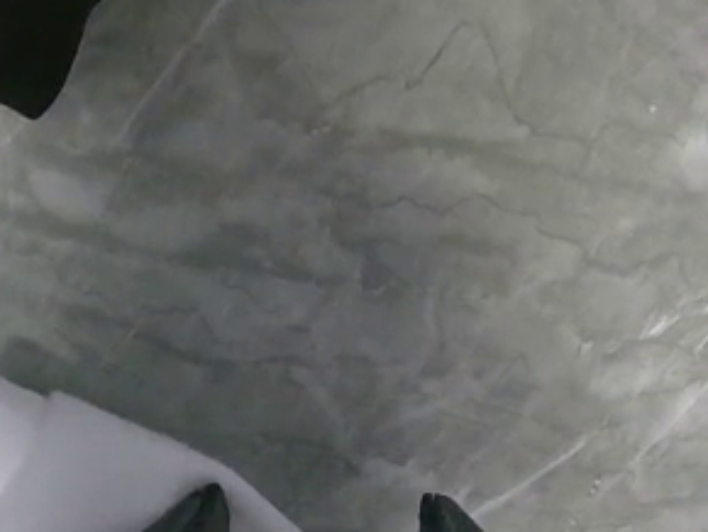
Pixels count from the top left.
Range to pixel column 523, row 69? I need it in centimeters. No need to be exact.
Close to 14 cm.

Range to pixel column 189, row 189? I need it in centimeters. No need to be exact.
Close to 13 cm.

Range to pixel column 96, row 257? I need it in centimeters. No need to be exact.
Close to 13 cm.

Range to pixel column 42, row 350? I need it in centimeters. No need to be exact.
Close to 13 cm.

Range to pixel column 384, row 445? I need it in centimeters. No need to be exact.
Close to 15 cm.

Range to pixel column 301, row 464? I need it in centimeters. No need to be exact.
Close to 15 cm.

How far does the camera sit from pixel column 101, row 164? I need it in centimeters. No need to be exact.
I'd estimate 13 cm.

